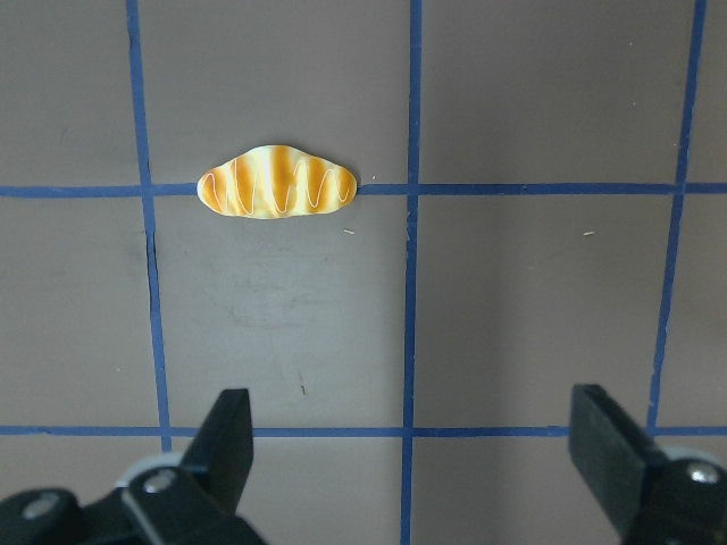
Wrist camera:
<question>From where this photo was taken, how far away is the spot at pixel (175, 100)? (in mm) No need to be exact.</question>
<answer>461</answer>
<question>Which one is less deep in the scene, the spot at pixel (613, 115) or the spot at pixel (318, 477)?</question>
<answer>spot at pixel (613, 115)</answer>
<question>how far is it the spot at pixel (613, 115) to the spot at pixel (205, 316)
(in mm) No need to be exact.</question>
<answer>412</answer>
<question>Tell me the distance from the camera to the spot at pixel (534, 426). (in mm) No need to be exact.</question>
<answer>525</answer>
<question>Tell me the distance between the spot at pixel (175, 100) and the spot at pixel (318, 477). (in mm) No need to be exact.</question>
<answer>383</answer>
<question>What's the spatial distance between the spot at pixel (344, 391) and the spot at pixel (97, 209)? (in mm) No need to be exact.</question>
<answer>284</answer>
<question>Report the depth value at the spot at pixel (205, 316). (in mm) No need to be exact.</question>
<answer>502</answer>
